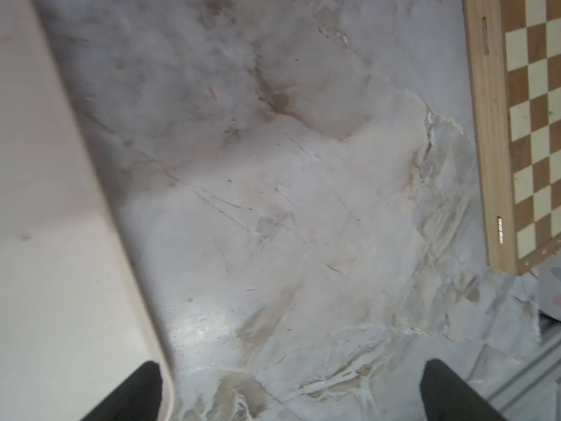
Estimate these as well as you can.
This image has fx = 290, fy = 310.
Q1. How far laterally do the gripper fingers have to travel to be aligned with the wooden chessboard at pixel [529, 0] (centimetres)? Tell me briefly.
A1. About 17.6 centimeters right, I think.

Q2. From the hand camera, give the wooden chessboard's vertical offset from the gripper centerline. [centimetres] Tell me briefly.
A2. About 12.6 centimeters up.

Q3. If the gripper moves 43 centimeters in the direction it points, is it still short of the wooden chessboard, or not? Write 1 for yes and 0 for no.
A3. 0

